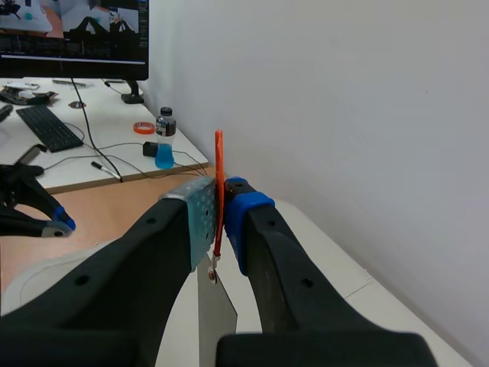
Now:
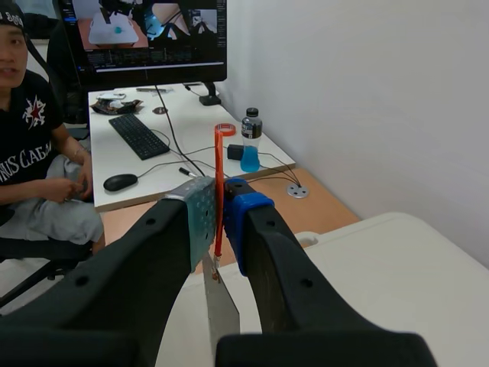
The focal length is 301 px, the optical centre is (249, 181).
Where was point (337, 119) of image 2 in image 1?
[242, 123]
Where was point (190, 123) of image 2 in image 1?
[108, 119]
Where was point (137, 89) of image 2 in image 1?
[53, 80]
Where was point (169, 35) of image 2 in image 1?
[87, 29]
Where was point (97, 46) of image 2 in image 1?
[3, 30]
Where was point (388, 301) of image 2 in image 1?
hidden
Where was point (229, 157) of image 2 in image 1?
[145, 154]
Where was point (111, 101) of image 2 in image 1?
[20, 90]
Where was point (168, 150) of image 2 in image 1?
[81, 144]
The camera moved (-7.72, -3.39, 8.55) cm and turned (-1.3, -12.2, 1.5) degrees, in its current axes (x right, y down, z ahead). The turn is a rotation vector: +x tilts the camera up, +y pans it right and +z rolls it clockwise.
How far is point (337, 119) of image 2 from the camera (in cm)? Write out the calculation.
In image 1: (242, 123)
Lens distortion: small
With the camera's turn undone = (242, 123) rotated by (1.3, 12.2, -1.5) degrees = (305, 114)
Shift in x = 305 − 337 = -32 px
Pixels from centre = 305 − 249 = 56 px
Depth = (focal length × move right − pixels from centre × move ahead) ÷ shift = (301 × (-7.72) − 56 × 8.55) ÷ (-32) = (-2323.72 − 478.8) ÷ (-32) = -2802.52 ÷ (-32) = 87.6 cm
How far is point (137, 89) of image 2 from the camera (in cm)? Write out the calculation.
In image 1: (53, 80)
Lens distortion: small
With the camera's turn undone = (53, 80) rotated by (1.3, 12.2, -1.5) degrees = (131, 87)
Shift in x = 131 − 137 = -6 px, too small to triangulate
Depth ≈ 164.4 cm
